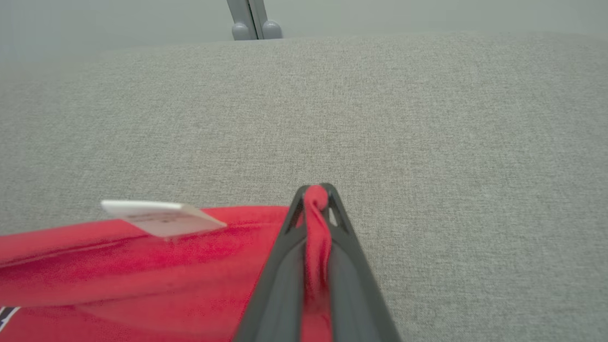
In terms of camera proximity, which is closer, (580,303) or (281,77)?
(580,303)

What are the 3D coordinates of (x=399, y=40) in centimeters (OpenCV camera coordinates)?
(10.7, -14.5, 29.8)

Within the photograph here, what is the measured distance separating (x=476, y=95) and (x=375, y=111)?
9.1 centimetres

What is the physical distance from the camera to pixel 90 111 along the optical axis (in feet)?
0.857

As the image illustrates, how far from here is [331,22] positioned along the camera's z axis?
56.1 cm

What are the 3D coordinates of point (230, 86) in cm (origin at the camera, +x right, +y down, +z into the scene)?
(-7.1, -8.2, 26.3)

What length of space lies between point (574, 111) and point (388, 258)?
0.691ft

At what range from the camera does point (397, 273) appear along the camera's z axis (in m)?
0.158

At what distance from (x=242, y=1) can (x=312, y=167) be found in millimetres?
513

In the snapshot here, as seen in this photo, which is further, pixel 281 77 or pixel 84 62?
pixel 84 62

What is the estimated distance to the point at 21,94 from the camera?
0.299 meters

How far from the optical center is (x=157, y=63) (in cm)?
30.6

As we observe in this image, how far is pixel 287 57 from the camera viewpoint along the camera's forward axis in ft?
0.953

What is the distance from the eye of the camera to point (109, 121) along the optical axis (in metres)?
0.250

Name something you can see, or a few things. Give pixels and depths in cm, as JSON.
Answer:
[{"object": "garment", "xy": [120, 281], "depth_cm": 15.8}]

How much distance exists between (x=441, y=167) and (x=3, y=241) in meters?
0.302

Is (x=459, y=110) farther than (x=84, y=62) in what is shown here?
No

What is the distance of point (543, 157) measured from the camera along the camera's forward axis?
19.3 cm
